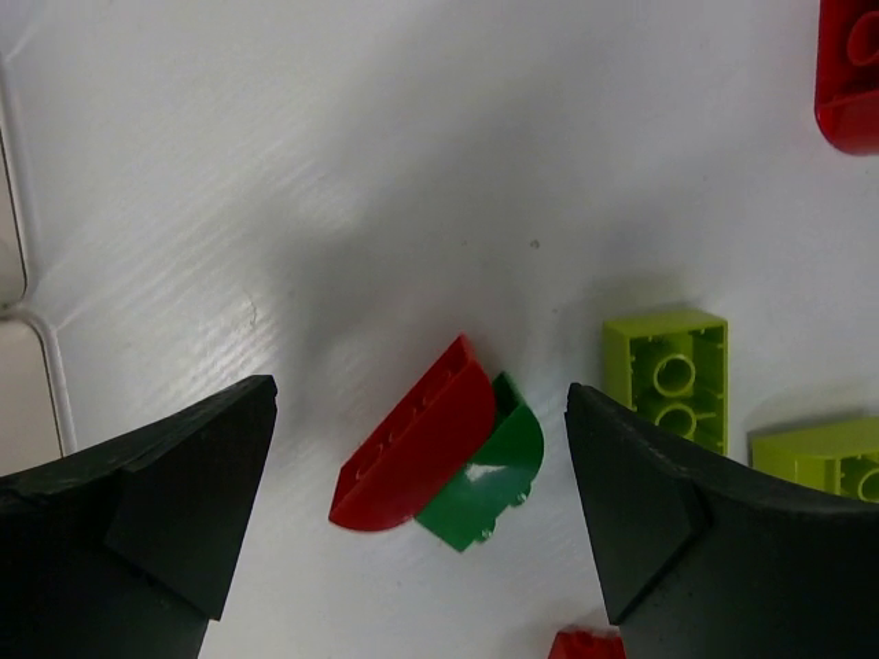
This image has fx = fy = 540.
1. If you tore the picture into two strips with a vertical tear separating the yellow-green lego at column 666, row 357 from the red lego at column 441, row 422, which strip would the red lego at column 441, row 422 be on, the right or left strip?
left
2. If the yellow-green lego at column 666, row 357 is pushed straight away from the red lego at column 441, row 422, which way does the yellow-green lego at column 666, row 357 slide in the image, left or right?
right
